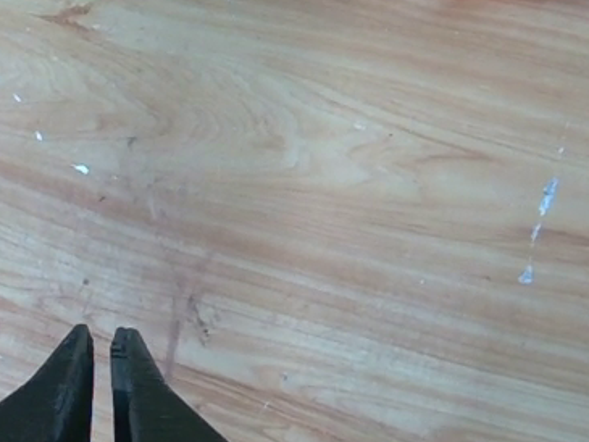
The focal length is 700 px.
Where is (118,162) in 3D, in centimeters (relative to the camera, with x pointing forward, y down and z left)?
(30.3, -2.7, 7.8)

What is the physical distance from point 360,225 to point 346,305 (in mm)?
34

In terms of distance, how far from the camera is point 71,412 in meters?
0.100

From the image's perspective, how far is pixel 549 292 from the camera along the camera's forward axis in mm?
299

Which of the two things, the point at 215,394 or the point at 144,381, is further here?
the point at 215,394

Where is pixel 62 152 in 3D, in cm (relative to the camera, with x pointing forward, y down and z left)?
(30.3, -3.2, 10.5)

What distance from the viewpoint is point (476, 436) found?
29.4cm

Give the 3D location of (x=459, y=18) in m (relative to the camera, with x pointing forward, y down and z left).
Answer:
(0.308, -0.082, -0.064)

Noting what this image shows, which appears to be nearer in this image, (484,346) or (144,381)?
(144,381)

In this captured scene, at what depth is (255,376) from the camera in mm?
295

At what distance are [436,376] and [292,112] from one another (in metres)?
0.123

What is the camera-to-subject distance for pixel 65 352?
0.121 metres

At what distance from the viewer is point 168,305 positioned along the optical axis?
29.8cm

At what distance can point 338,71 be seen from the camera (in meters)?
0.306

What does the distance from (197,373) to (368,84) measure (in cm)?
14.1

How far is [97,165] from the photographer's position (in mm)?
303

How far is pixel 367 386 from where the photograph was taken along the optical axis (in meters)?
0.295

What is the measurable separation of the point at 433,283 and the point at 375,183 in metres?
0.047

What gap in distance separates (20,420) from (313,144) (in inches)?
9.03

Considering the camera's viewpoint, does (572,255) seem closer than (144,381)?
No

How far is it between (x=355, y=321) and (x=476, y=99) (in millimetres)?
102
